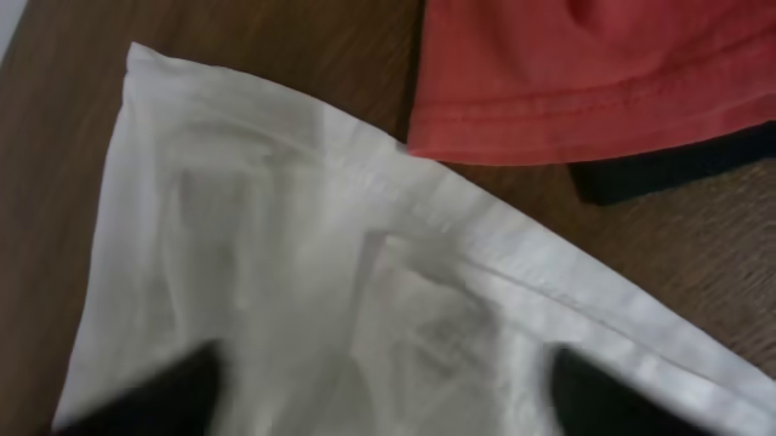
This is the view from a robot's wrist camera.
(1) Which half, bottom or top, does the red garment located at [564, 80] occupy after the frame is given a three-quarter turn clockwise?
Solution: top
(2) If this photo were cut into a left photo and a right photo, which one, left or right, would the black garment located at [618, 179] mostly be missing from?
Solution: left
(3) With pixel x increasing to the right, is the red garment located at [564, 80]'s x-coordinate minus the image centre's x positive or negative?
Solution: positive
